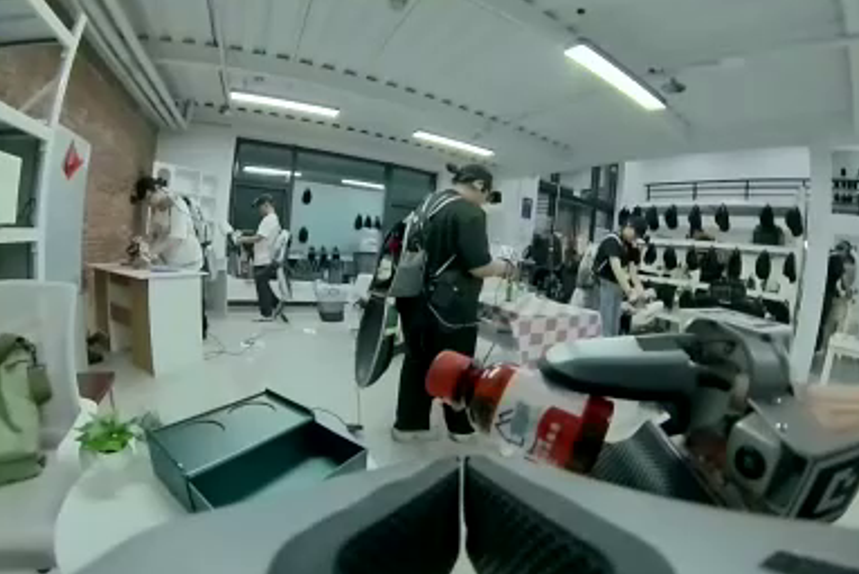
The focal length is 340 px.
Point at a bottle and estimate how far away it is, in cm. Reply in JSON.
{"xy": [554, 426], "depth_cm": 15.4}
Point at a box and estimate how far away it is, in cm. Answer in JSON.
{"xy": [264, 442], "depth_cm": 44.7}
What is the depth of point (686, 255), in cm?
308.1
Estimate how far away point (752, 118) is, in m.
2.654
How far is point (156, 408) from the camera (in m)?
1.516
